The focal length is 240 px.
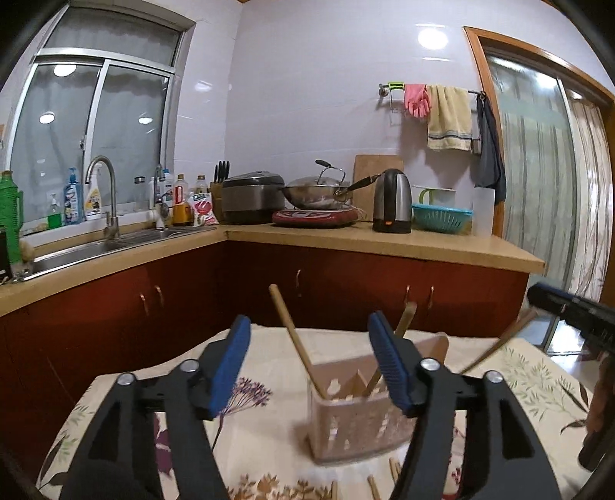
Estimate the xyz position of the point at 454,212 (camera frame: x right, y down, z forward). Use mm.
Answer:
(558, -176, 770)

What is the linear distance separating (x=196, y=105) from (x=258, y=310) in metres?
1.35

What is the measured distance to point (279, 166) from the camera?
1355 mm

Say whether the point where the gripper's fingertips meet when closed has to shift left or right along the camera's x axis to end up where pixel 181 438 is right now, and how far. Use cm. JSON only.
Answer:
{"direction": "left", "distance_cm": 3.3}

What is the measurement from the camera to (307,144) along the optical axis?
125.4 cm

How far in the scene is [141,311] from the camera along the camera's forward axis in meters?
0.56

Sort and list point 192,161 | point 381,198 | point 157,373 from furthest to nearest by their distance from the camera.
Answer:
point 192,161 → point 381,198 → point 157,373

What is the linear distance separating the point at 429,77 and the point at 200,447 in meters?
1.47

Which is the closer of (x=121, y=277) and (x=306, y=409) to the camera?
(x=306, y=409)

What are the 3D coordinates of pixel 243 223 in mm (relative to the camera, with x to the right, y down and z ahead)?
(-295, -157, 1030)

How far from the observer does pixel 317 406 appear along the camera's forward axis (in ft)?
0.60

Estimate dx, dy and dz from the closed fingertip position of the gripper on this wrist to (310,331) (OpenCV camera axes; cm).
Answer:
(0.3, 15.1, 44.8)

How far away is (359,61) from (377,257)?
118.3cm

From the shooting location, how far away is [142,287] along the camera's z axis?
56.8 cm

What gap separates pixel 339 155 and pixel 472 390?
4.246ft

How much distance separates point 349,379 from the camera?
242 millimetres

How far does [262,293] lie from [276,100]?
1.21m

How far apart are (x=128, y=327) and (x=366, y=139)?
4.328 feet

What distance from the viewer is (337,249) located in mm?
716

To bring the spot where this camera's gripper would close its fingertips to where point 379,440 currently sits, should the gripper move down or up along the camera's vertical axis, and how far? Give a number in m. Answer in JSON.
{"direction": "down", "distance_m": 0.185}

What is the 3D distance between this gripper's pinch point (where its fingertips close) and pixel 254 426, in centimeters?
26.9

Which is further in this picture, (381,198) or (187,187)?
(187,187)

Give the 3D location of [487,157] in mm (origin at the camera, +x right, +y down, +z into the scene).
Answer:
(825, -466, 785)

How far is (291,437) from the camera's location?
0.26 m

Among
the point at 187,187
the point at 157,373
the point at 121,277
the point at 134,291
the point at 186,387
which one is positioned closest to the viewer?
the point at 186,387

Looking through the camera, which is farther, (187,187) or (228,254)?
(187,187)

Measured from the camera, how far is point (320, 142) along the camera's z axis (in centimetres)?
122.0
